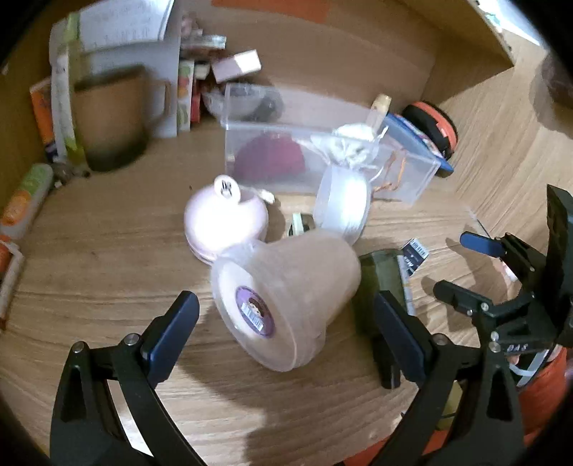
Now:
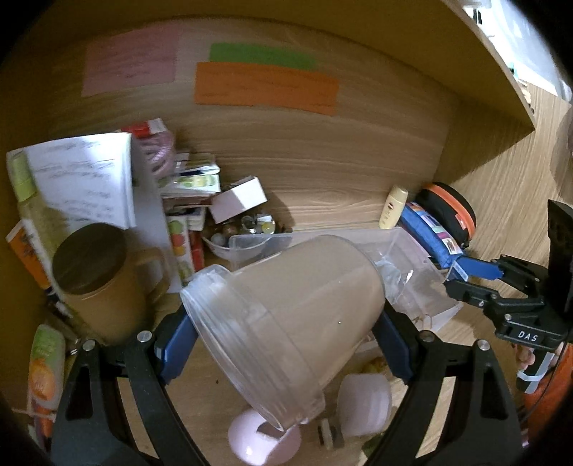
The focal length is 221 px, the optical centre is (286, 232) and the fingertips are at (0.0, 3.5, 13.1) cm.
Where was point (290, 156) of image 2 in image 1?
[284, 50]
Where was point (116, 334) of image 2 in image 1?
[108, 148]
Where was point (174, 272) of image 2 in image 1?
[173, 112]
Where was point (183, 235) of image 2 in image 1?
[189, 79]
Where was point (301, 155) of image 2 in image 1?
[294, 52]
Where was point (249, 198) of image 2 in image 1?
[247, 65]
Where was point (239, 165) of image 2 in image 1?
[241, 46]
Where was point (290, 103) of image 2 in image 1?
[288, 10]
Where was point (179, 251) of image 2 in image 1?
[182, 94]
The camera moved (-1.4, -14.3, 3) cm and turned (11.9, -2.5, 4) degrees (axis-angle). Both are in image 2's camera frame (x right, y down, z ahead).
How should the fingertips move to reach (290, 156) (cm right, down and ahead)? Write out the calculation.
In image 1: (284, 50)
Lens distortion: too large to triangulate
Depth ≈ 32.8 cm
Right of the camera ≈ 0.7 cm
Down from the camera ≈ -11.8 cm
Offset = (right, down, depth) - fingertips = (0.7, -11.8, 32.8) - (0.0, 3.5, 13.1) = (0.7, -15.3, 19.7) cm
Would closing now pinch that exact spot? no
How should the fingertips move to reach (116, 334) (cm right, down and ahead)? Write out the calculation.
In image 1: (108, 148)
Lens distortion: too large to triangulate
Depth ≈ 15.5 cm
Right of the camera ≈ -17.2 cm
Down from the camera ≈ 10.4 cm
Offset = (right, down, depth) - fingertips = (-17.2, 10.4, 15.5) - (0.0, 3.5, 13.1) = (-17.2, 6.9, 2.4) cm
Would closing now pinch that exact spot? no
